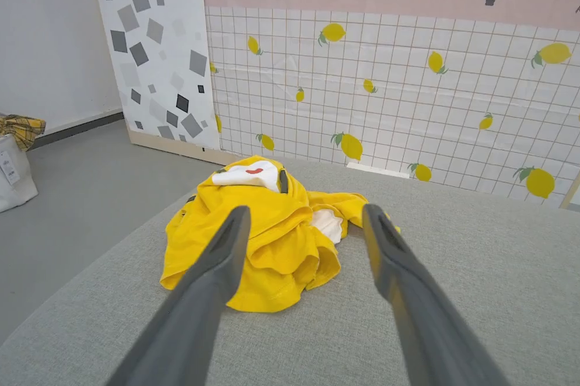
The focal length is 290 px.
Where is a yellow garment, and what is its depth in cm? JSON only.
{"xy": [293, 264], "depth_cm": 25.4}
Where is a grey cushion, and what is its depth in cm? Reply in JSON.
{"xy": [552, 276], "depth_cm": 28.8}
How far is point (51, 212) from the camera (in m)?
0.97
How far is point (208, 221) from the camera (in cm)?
29.3
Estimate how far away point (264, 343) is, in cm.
23.3
